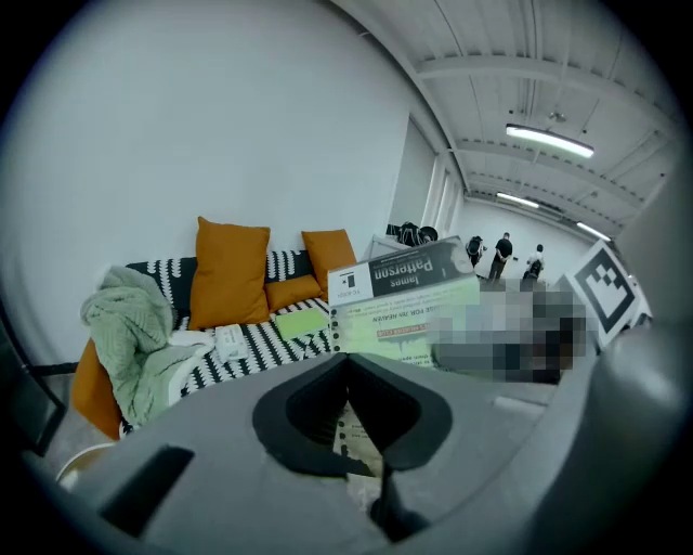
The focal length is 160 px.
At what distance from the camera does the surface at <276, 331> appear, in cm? 73.5 centimeters
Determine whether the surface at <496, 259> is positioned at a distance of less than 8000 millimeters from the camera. Yep
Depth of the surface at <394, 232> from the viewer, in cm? 229.2 centimeters
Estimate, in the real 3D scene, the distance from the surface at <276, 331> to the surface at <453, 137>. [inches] 151.4 inches
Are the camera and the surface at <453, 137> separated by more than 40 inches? Yep
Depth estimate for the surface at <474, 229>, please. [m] 4.361 meters
